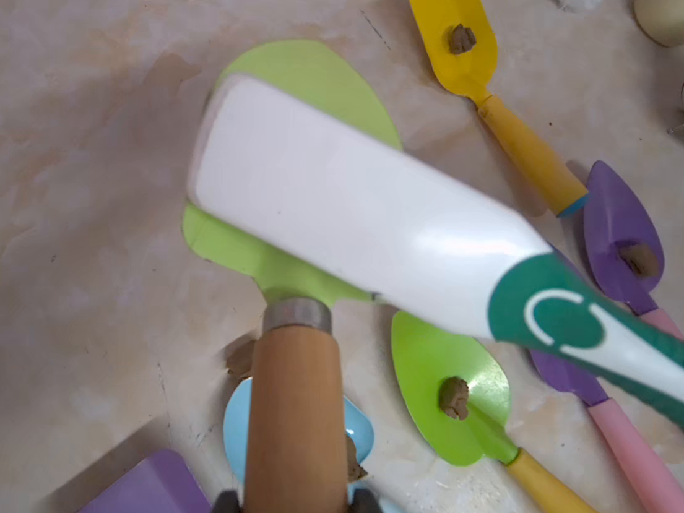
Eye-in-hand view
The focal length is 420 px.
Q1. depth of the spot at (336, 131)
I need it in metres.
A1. 0.100

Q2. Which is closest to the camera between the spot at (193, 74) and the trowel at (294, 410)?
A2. trowel at (294, 410)

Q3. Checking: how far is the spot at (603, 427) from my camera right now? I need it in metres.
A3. 0.301

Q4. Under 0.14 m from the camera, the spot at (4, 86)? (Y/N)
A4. N

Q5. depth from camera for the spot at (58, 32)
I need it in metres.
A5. 0.276

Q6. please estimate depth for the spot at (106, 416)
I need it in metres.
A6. 0.219

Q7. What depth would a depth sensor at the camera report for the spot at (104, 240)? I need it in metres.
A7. 0.246

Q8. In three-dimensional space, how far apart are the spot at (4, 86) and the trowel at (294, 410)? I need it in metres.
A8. 0.301

